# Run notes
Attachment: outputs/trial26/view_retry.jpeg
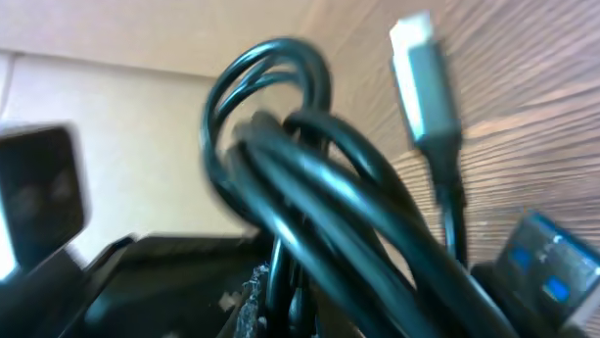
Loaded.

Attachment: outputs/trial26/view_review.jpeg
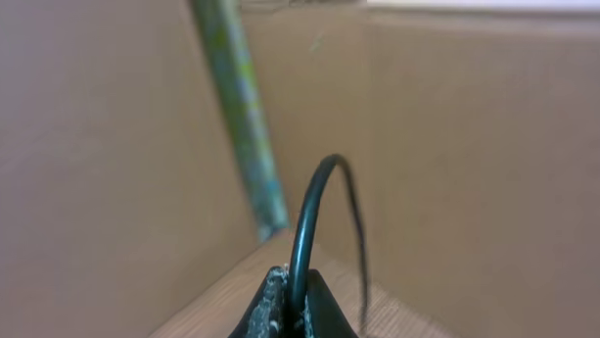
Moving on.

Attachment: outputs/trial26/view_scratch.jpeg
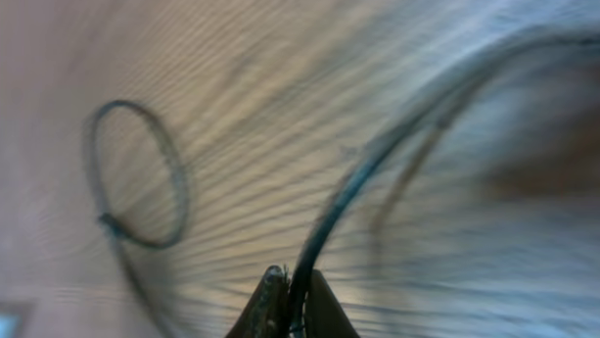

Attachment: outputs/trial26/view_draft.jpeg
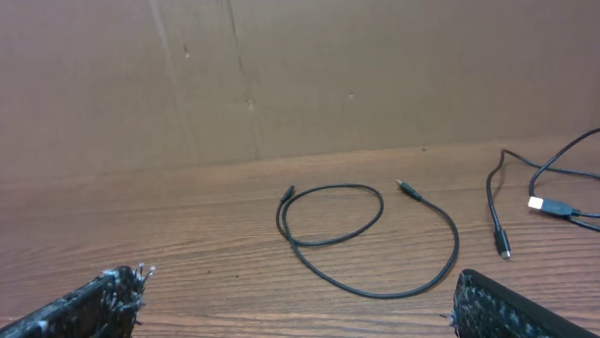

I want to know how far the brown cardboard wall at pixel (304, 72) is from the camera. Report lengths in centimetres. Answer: 57.4
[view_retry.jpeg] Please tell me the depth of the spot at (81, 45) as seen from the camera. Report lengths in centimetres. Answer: 74.9
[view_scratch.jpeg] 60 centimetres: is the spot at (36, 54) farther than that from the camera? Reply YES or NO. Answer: NO.
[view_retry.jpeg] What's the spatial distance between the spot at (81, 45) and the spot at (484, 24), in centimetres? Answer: 84.7
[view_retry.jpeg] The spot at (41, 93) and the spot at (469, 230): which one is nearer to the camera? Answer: spot at (469, 230)
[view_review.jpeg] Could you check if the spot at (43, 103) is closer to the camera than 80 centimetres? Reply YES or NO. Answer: YES.
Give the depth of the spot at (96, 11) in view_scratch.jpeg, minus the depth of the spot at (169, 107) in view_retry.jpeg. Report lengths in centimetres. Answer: -67.6
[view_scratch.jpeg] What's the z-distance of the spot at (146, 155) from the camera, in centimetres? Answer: 23.4
